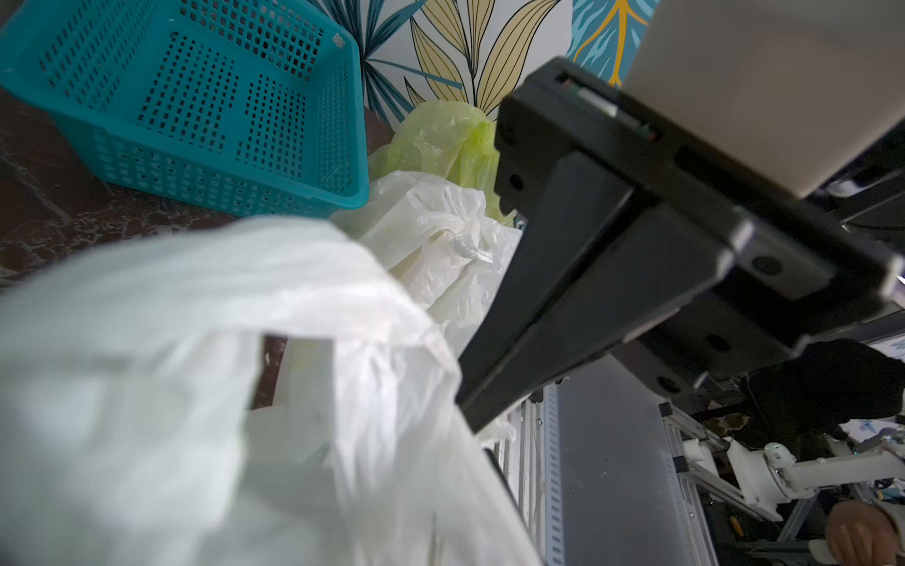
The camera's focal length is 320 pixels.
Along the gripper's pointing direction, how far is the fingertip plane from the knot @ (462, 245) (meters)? 0.260 m more.
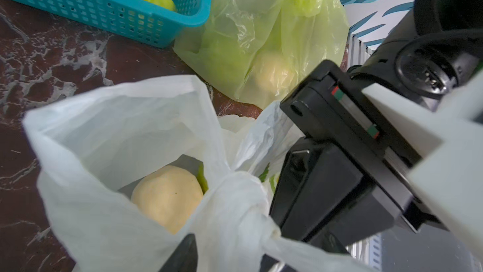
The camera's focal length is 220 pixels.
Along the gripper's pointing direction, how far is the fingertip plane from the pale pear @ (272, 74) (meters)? 0.287 m more.
